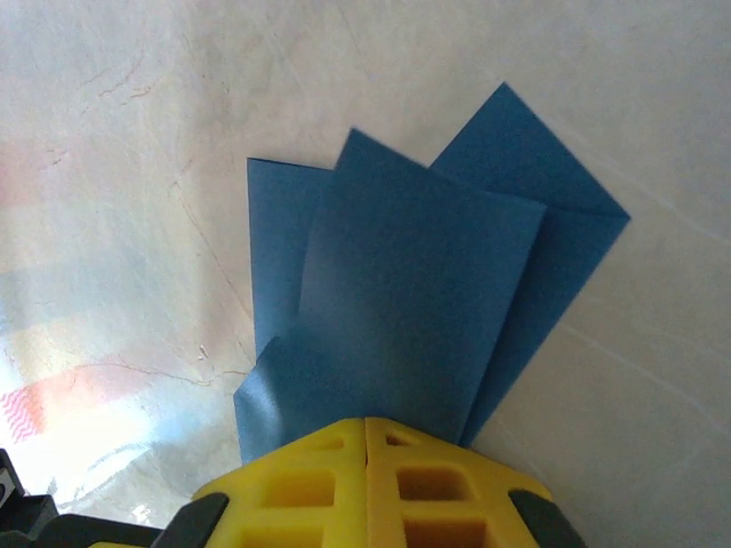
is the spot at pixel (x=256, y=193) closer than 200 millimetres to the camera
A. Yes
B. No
A
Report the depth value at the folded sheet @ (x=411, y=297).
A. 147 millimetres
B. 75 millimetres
B
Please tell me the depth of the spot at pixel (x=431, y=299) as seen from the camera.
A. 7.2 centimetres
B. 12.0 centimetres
A
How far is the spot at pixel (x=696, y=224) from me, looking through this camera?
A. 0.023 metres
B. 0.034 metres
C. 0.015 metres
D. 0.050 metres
D
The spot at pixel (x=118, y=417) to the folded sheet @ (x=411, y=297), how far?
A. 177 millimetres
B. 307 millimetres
A
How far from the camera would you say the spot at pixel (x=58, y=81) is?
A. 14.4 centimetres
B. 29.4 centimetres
A
